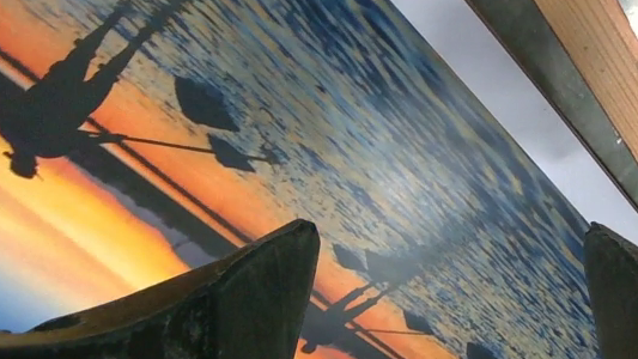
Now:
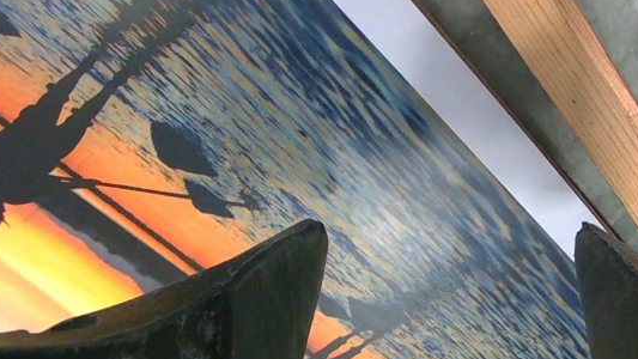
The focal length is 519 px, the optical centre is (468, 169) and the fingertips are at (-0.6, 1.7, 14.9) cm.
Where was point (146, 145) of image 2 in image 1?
[171, 100]
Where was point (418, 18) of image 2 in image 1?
out of view
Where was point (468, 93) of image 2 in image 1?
[483, 51]
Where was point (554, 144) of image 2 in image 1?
[567, 102]
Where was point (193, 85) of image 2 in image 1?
[215, 41]
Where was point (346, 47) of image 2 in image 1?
[364, 3]
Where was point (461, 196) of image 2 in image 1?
[475, 152]
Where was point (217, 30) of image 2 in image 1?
out of view
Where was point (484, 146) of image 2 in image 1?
[497, 103]
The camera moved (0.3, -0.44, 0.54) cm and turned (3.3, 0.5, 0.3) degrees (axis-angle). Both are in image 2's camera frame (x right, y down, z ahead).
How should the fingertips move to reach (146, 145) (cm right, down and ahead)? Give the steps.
Same point in image 1: (171, 100)
Lens distortion: small
Without the rotation = (171, 100) rotated by (-3.3, -0.5, -0.3) degrees = (166, 132)
Shift in x = 166 - 146 = 20 px
Pixels from centre = 166 - 468 = -302 px
Depth = (focal length * move right - pixels from centre * move ahead) / shift = (519 * 0.3 - (-302) * 0.54) / 20 = (155.7 - (-163.08)) / 20 = 318.78 / 20 = 15.9 cm
Right of the camera = (x - centre x) * depth / focal length = (146 - 468) * 15.9 / 519 = -9.9 cm
Down from the camera = (y - centre y) * depth / focal length = (145 - 169) * 15.9 / 519 = -0.7 cm
From the fingertips = (right, down, depth) - fingertips = (-9.9, -0.7, 15.9) - (-0.6, 1.7, 14.9) = (-9.3, -2.4, 1.0) cm
Between the fingers? no
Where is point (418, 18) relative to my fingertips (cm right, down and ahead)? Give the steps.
Same point in image 1: out of view, so can't triangulate
Estimated depth ~ 14.1 cm
Right of the camera = (x - centre x) * depth / focal length = (418 - 468) * 14.1 / 519 = -1.4 cm
Down from the camera = (y - centre y) * depth / focal length = (18 - 169) * 14.1 / 519 = -4.1 cm
From the fingertips = (right, down, depth) - fingertips = (-1.4, -4.1, 14.1) - (-0.6, 1.7, 14.9) = (-0.8, -5.8, -0.8) cm
Between the fingers? no
